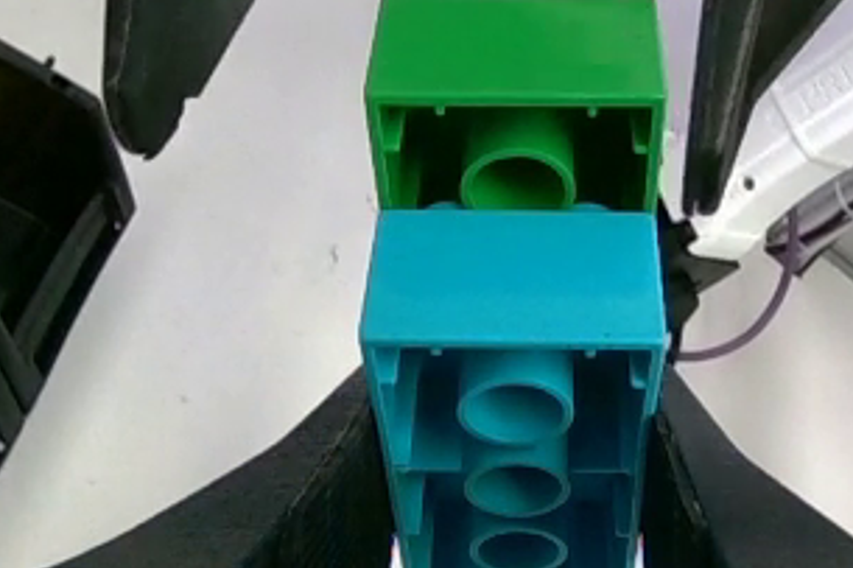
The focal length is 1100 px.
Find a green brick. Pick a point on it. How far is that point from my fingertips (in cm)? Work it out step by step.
Where the fingertips would meet: pixel (520, 380), depth ≈ 14.9 cm
Green brick: pixel (507, 102), depth ≈ 11.6 cm
Forward = object depth − fingertip depth = 11.6 − 14.9 = -3.3 cm
Right of the fingertips ≈ 0.0 cm
Down from the fingertips ≈ -3.3 cm
Distance = √(forward² + right² + down²) = √((-3.3)² + 0.0² + (-3.3)²) = 4.7 cm
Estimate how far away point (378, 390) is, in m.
0.115
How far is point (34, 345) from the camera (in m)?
0.421
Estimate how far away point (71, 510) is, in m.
0.437
